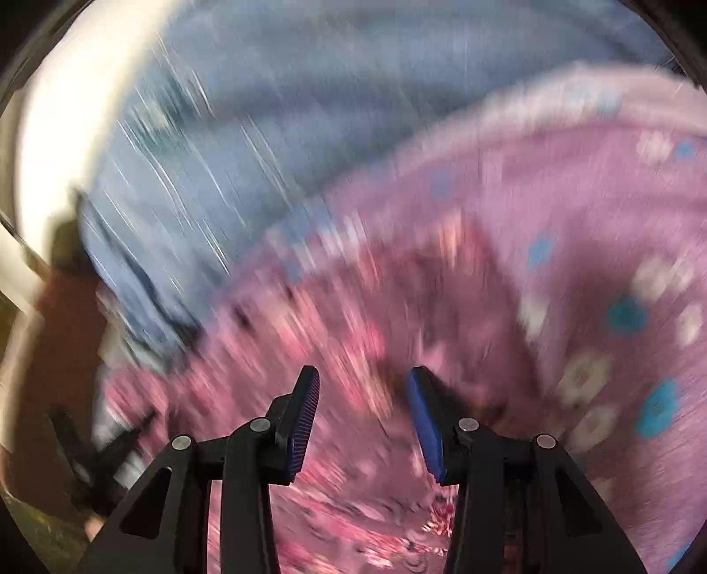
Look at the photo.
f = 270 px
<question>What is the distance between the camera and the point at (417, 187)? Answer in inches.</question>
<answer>7.5</answer>
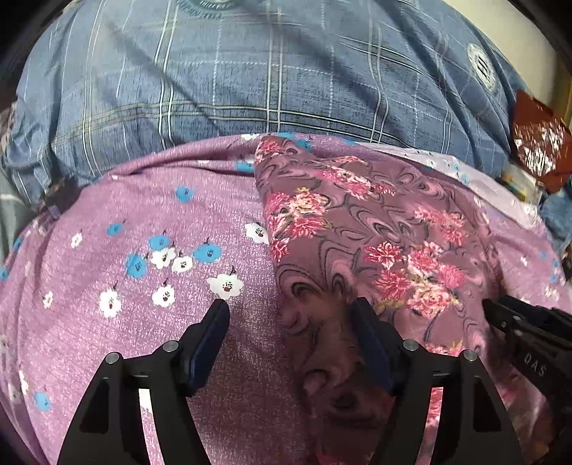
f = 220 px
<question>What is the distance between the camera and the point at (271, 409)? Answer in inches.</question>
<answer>3.9</answer>
